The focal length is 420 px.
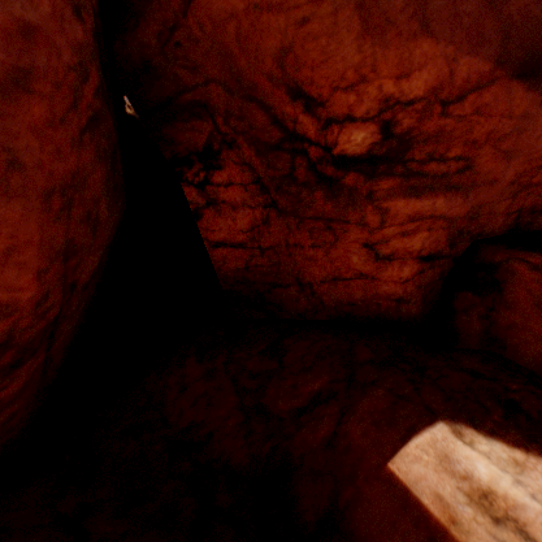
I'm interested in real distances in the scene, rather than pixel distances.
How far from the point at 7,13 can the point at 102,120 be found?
5.26ft

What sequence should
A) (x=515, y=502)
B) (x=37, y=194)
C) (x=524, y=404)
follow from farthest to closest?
1. (x=524, y=404)
2. (x=515, y=502)
3. (x=37, y=194)

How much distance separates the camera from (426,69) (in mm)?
4892

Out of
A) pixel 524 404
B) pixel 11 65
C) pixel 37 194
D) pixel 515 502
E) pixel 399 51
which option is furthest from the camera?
pixel 524 404

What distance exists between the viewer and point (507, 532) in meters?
4.04

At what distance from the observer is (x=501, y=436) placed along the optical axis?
4882 mm

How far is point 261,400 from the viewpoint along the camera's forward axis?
6.03m

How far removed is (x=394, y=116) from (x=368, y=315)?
348 cm

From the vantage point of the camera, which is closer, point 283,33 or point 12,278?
point 12,278

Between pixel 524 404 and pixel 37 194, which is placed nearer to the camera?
pixel 37 194

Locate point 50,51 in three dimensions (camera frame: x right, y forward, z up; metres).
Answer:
(-1.80, 3.41, 1.82)

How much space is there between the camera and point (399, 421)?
16.6 feet

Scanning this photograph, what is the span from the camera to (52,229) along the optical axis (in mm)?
3965

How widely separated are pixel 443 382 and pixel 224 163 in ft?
14.8

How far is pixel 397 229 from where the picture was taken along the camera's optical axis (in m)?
6.05

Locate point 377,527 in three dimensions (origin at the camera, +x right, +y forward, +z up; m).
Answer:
(1.08, 4.37, -2.48)

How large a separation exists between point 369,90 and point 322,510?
486cm

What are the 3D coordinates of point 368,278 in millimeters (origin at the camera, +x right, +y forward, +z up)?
(1635, 6783, -96)

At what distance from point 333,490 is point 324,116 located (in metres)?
4.44

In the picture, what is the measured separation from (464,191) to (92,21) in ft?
17.4

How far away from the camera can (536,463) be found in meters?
4.58

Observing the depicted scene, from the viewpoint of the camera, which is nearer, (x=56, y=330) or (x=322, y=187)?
(x=56, y=330)

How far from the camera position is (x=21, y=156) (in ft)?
11.2
